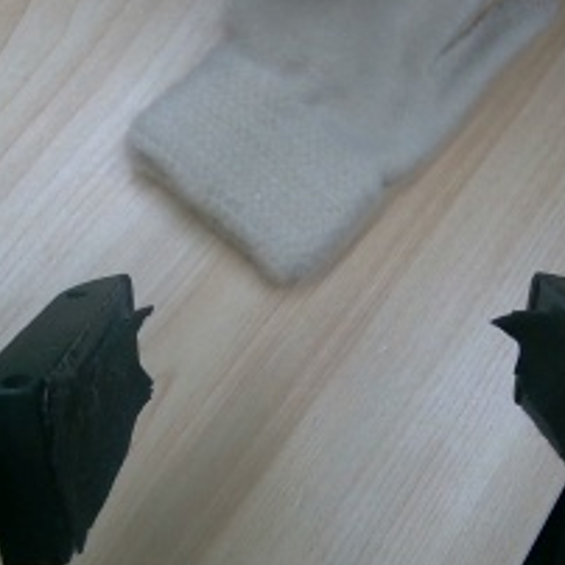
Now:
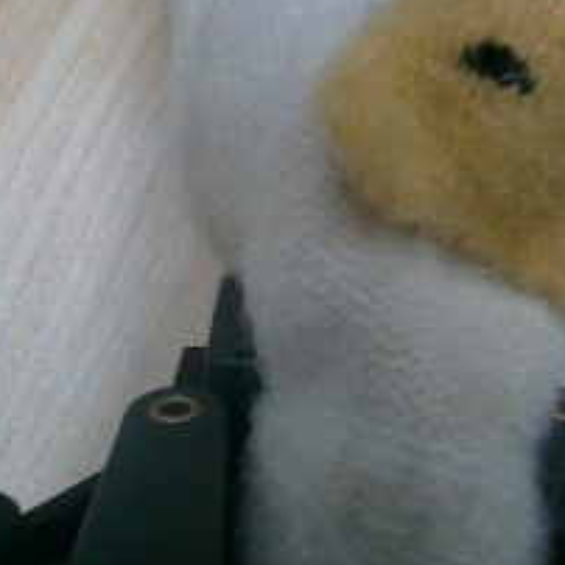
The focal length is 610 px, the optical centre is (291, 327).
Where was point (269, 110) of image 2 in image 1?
out of view
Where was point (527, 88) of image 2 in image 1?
out of view
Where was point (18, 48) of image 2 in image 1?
out of view
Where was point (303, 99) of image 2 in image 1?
out of view
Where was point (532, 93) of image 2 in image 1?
out of view
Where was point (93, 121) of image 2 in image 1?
out of view
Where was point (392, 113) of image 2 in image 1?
out of view
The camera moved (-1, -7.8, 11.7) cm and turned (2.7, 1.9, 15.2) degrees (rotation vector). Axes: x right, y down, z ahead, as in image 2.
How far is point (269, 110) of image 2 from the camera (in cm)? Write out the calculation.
Match in image 1: out of view, so can't triangulate
Depth ≈ 7.6 cm
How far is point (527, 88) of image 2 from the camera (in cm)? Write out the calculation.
Match in image 1: out of view, so can't triangulate
Depth ≈ 6.1 cm
